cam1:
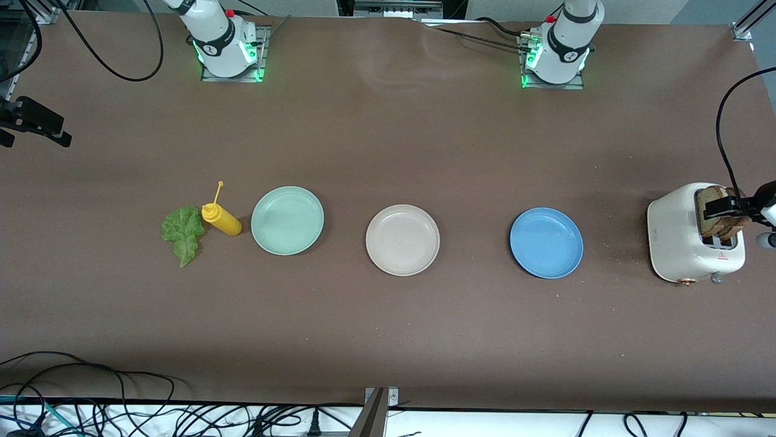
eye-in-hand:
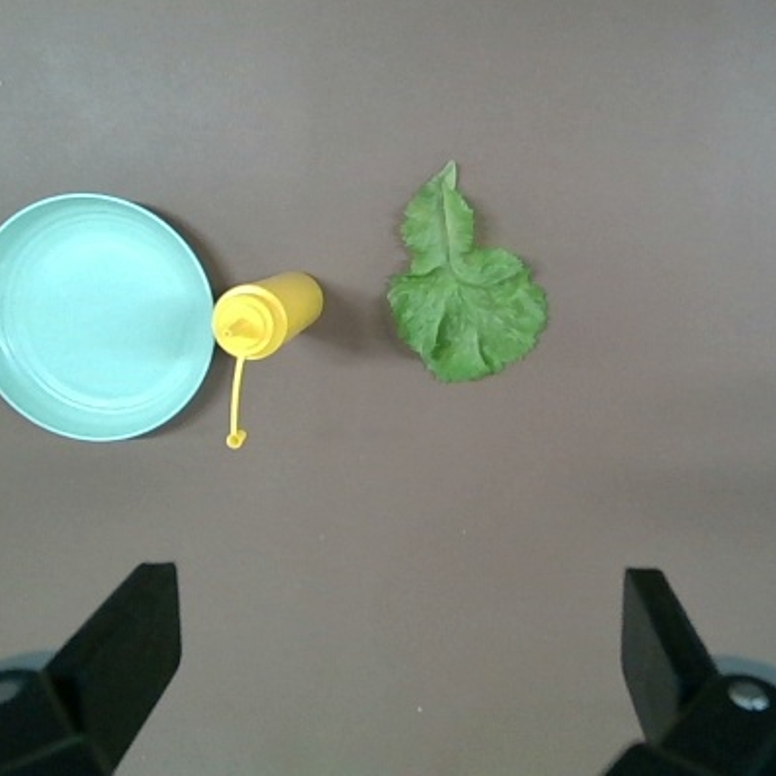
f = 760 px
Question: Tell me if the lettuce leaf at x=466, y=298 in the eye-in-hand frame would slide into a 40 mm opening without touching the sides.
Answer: No

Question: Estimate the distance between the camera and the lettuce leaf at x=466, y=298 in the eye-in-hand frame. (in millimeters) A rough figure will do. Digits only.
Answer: 599

